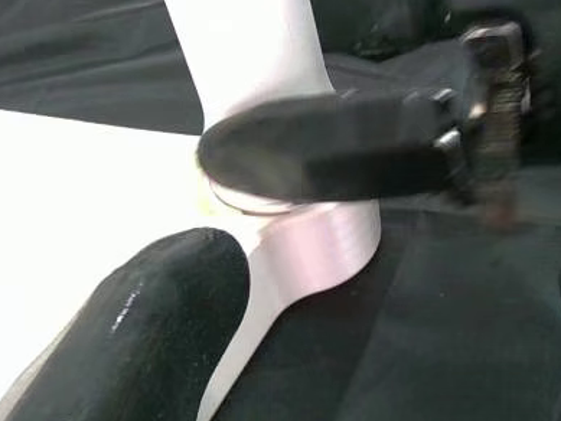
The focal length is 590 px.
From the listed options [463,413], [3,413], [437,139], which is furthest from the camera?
[463,413]

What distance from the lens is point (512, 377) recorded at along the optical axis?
0.515 ft

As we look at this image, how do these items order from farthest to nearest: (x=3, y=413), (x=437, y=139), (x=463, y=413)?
(x=463, y=413) → (x=437, y=139) → (x=3, y=413)

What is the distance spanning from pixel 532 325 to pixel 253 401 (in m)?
0.086

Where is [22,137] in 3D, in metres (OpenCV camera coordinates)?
(-0.122, -0.035, 0.294)

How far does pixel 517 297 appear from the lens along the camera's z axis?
174mm

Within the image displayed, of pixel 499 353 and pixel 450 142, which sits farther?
pixel 499 353

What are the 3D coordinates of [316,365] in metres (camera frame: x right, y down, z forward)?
(0.011, 0.047, 0.178)

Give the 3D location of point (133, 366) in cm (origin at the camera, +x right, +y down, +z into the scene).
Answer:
(-1.6, 1.7, 6.6)

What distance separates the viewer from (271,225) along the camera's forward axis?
0.554ft

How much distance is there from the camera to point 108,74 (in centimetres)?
34.0

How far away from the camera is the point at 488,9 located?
0.379ft

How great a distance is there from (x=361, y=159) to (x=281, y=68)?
0.040m

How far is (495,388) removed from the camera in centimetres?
15.6

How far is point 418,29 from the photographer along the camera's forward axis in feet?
0.526

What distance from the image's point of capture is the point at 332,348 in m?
0.181

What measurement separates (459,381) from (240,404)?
0.064 meters

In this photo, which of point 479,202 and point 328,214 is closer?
point 479,202

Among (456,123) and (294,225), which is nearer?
(456,123)

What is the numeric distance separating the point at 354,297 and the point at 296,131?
0.273 ft

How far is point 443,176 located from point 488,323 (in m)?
0.075

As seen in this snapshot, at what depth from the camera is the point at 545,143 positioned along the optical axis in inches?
4.75

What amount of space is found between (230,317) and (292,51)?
0.075m
